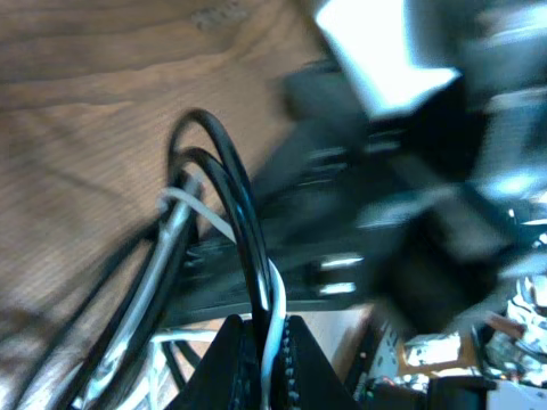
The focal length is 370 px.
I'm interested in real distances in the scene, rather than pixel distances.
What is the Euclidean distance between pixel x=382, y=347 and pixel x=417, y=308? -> 41.7 centimeters.
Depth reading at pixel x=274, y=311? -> 8.5 centimeters.
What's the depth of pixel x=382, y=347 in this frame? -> 49.2 centimeters.
